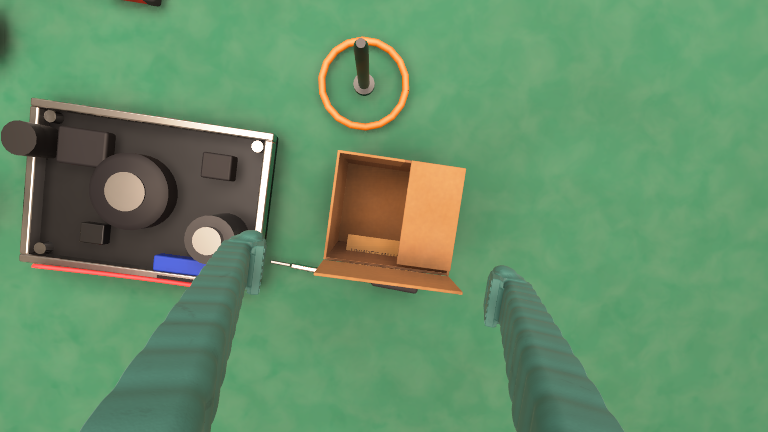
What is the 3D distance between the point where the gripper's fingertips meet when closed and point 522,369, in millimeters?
176

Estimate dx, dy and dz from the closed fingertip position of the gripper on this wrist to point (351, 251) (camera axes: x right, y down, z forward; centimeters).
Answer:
(-3.4, -0.7, 12.6)

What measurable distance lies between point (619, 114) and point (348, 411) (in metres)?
0.604

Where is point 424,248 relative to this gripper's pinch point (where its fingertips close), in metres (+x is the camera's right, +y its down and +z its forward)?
(0.051, -0.016, 0.071)

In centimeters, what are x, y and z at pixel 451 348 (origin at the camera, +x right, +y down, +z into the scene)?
(10.3, 20.2, 51.7)

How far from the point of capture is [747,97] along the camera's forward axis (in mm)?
505

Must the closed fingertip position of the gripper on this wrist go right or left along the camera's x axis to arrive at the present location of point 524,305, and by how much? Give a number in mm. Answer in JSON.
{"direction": "right", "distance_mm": 92}

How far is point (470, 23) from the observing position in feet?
1.589

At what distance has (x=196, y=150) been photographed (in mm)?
474

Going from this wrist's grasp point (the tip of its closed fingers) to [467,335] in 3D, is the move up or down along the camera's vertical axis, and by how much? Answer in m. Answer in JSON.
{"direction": "down", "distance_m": 0.131}

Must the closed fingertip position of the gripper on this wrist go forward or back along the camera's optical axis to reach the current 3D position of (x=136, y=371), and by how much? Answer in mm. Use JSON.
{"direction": "back", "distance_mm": 212}

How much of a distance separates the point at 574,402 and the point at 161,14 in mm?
618

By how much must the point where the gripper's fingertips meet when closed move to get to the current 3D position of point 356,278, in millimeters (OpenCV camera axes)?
(-19, 6, 13)

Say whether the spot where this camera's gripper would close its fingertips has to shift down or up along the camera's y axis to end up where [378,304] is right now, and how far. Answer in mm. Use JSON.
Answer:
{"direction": "down", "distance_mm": 82}

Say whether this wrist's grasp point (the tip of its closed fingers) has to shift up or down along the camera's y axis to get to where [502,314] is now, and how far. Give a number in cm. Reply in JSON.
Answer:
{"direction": "down", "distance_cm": 2.0}

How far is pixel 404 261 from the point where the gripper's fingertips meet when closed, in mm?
77

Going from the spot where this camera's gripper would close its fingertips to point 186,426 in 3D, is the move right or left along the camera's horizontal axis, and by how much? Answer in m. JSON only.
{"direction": "left", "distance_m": 0.035}

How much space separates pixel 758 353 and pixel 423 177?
63.0cm

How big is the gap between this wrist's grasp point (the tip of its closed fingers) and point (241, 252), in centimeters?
11.4

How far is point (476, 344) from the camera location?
51.8cm
